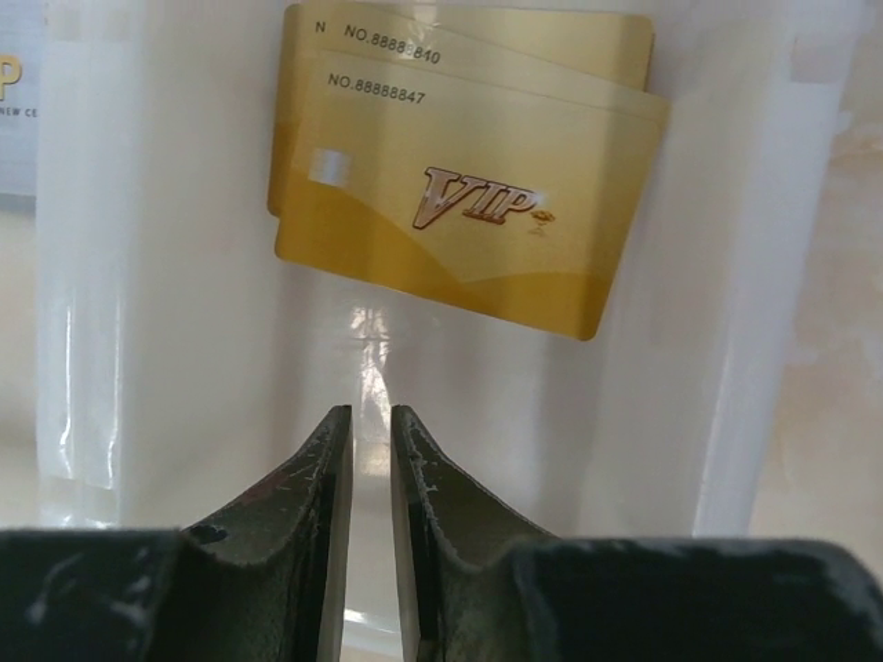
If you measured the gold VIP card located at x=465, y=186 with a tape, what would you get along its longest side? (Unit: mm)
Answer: 85 millimeters.
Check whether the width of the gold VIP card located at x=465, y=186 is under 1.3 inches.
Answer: No.
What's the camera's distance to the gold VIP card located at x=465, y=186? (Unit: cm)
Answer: 14.7 centimeters.
